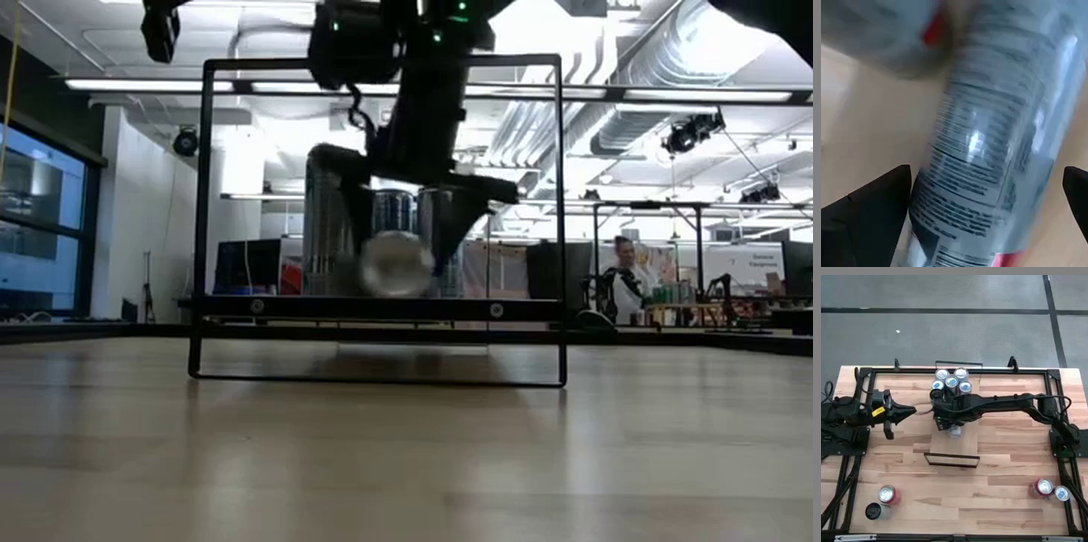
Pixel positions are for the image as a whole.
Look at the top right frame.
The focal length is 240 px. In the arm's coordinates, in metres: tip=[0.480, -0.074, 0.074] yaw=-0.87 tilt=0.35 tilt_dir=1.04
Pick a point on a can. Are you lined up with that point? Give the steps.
Can: pixel (1000, 141)
Spot straight below the gripper: (994, 174)
Offset right in the picture ≈ 0.003 m
Offset up in the picture ≈ 0.017 m
Picture right, in the arm's axes = (cos(yaw), sin(yaw)) = (cos(-0.87), sin(-0.87)) = (0.645, -0.764)
Picture up, in the arm's axes = (-sin(yaw), cos(yaw)) = (0.764, 0.645)
Move = offset right × picture right + offset up × picture up = 0.003 × (0.645, -0.764) + 0.017 × (0.764, 0.645) = (0.015, 0.009) m
Target = tip + move = (0.480, -0.074) + (0.015, 0.009) = (0.495, -0.065) m
Distance to move = √(0.015² + 0.009²) = 0.017 m
Lined up (within 0.02 m)? 0.017 < 0.02, so yes
